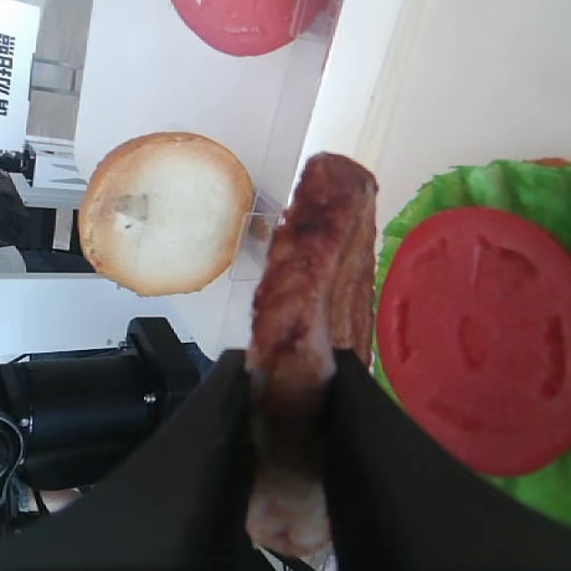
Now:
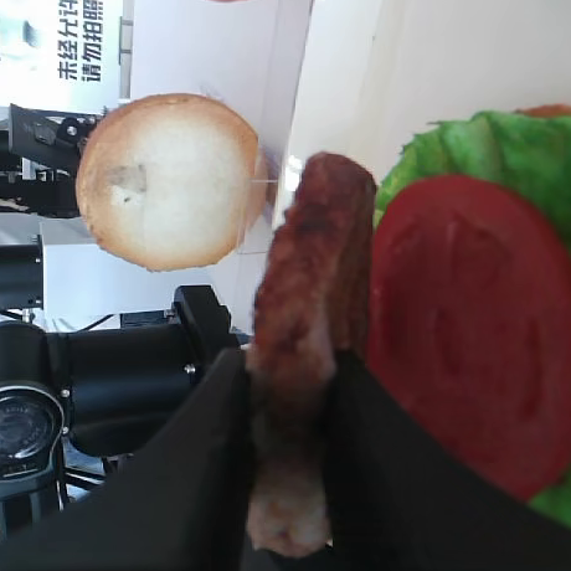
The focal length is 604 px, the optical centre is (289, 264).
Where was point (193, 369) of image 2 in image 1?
[153, 398]
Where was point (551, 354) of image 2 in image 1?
[568, 344]
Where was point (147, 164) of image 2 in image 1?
[150, 194]
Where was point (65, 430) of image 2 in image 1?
[21, 460]
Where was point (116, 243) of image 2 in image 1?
[112, 268]
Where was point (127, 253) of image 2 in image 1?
[121, 278]
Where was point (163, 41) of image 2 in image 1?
[124, 83]
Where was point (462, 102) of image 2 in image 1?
[461, 153]
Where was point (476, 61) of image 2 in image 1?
[474, 122]
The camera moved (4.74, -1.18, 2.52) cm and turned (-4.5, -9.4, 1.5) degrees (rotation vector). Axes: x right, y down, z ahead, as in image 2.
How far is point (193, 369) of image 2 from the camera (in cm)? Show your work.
In image 1: (153, 398)
Lens distortion: small
Without the rotation = (153, 398) rotated by (4.5, 9.4, -1.5) degrees = (258, 349)
Disparity in x = 258 - 193 = 65 px
Pixels from centre = 258 - 289 = -31 px
Depth = (focal length * move right - pixels from centre * move ahead) / disparity = (604 * 4.74 - (-31) * 2.52) / 65 = (2862.96 - (-78.12)) / 65 = 2941.08 / 65 = 45.2 cm
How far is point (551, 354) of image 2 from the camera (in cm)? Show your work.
In image 1: (568, 344)
Lens distortion: small
Without the rotation = (568, 344) rotated by (4.5, 9.4, -1.5) degrees = (698, 292)
Disparity in x = 698 - 551 = 147 px
Pixels from centre = 698 - 289 = 409 px
Depth = (focal length * move right - pixels from centre * move ahead) / disparity = (604 * 4.74 - 409 * 2.52) / 147 = (2862.96 - 1030.68) / 147 = 1832.28 / 147 = 12.5 cm
